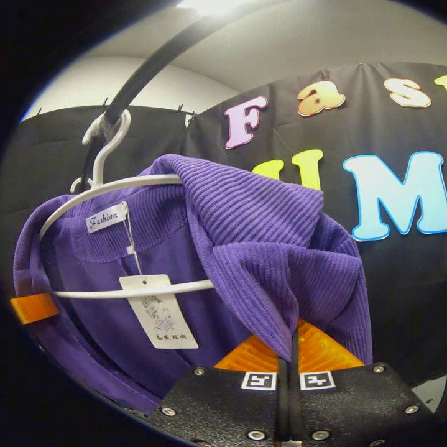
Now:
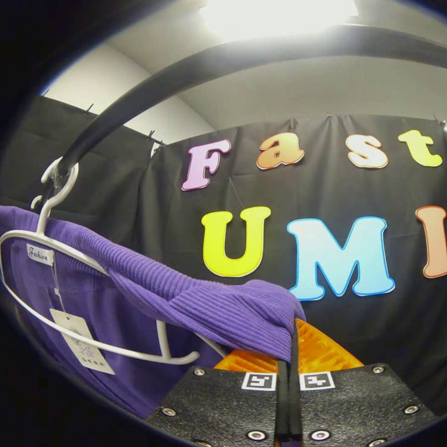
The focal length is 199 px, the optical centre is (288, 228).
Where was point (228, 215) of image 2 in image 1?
[279, 163]
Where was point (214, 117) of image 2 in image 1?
[242, 84]
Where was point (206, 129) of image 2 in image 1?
[236, 93]
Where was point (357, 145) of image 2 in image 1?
[397, 87]
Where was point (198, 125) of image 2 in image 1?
[228, 93]
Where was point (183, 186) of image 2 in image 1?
[227, 145]
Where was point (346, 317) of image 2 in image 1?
[411, 258]
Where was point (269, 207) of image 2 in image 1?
[320, 150]
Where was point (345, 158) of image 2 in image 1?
[388, 99]
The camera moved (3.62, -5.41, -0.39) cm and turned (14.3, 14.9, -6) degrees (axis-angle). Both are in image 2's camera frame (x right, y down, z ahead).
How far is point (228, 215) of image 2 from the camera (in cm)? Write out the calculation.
Match in image 1: (279, 163)
Lens distortion: too large to triangulate
Depth ≈ 84.1 cm
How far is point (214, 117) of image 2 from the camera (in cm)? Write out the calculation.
Match in image 1: (242, 84)
Lens distortion: too large to triangulate
Depth ≈ 227.7 cm
